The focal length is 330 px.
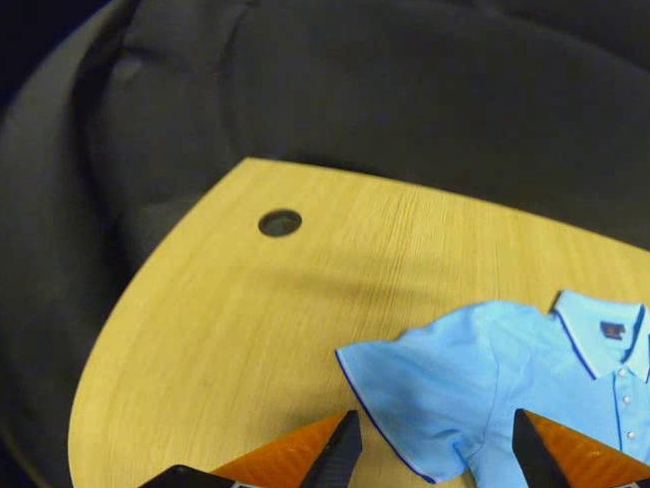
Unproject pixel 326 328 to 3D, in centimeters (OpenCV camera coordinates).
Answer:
(-0.1, 9.0, 29.6)

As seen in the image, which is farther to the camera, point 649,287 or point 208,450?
point 649,287

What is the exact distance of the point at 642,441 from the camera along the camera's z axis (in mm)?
134

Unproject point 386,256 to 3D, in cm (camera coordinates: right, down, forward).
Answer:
(7.1, 1.6, 36.7)

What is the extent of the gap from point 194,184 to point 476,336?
54.5 cm

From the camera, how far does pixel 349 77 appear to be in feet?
1.247

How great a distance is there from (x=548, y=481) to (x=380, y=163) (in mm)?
479

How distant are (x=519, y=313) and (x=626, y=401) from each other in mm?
169

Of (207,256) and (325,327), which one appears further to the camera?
(207,256)

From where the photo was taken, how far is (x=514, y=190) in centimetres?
41.1

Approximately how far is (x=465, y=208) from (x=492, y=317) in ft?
0.711

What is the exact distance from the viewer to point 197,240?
40.6 cm

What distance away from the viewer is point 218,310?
319 mm

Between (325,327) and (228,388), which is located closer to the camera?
(228,388)

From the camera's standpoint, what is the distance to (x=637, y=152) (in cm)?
25.6

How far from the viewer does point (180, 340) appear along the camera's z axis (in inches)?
11.50

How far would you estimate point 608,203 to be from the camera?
1.114 ft

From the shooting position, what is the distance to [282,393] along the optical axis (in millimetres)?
249

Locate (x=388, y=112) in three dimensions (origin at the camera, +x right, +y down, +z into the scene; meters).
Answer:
(0.072, -0.204, 0.401)

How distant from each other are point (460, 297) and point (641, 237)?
1.274 feet

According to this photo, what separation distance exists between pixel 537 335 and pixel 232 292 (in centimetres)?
32.6
